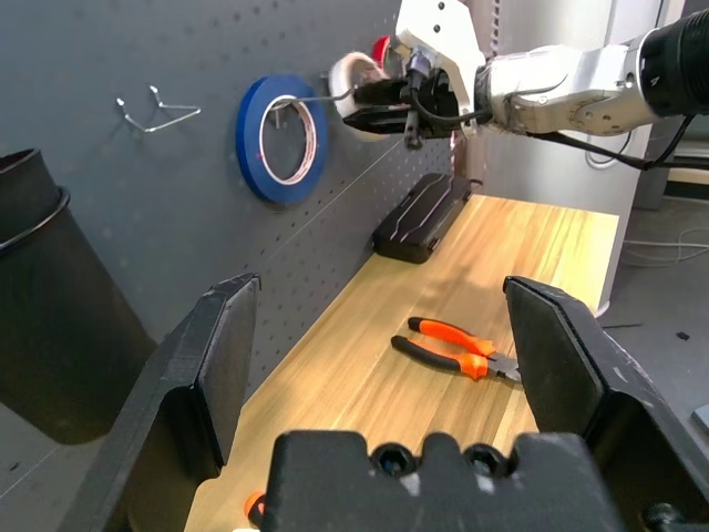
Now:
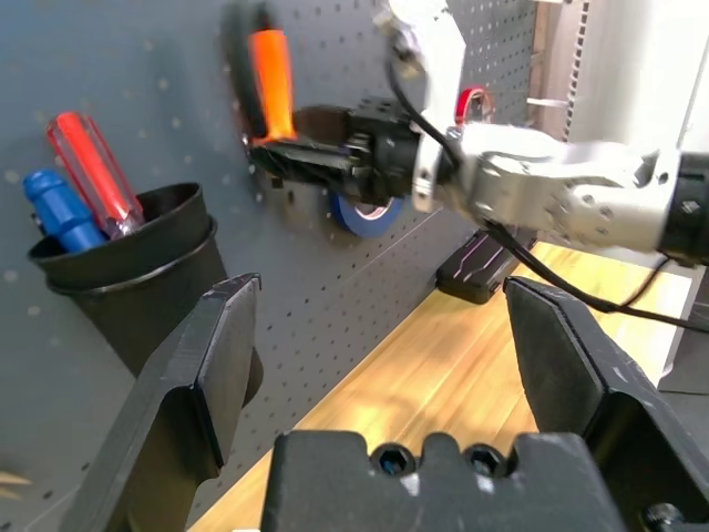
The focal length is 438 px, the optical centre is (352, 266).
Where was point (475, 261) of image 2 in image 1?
[411, 219]
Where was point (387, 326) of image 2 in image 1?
[326, 297]
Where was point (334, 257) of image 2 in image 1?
[254, 230]
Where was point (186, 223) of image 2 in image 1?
[19, 193]
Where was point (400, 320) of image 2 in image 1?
[339, 290]
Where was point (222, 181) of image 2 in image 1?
[100, 152]
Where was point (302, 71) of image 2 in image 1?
[183, 18]
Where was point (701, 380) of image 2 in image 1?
[635, 312]
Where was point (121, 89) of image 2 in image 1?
out of view
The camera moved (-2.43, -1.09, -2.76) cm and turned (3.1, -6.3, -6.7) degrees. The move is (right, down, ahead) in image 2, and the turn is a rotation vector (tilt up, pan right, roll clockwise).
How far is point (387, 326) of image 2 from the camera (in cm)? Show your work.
In image 1: (326, 297)
Lens distortion: small
With the camera's turn undone = (326, 297) rotated by (-3.1, 6.3, 6.7) degrees = (369, 320)
Disparity in x = 369 - 387 = -18 px
Pixels from centre = 369 - 352 = 17 px
Depth = (focal length × move right - pixels from centre × move ahead) / disparity = (438 × (-2.43) - 17 × (-2.76)) / (-18) = (-1064.34 - (-46.92)) / (-18) = -1017.42 / (-18) = 56.5 cm
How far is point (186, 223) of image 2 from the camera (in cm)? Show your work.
In image 1: (19, 193)
Lens distortion: small
With the camera's turn undone = (19, 193) rotated by (-3.1, 6.3, 6.7) degrees = (100, 189)
Disparity in x = 100 - 186 = -86 px
Pixels from centre = 100 - 352 = -252 px
Depth = (focal length × move right - pixels from centre × move ahead) / disparity = (438 × (-2.43) - (-252) × (-2.76)) / (-86) = (-1064.34 - 695.52) / (-86) = -1759.86 / (-86) = 20.5 cm
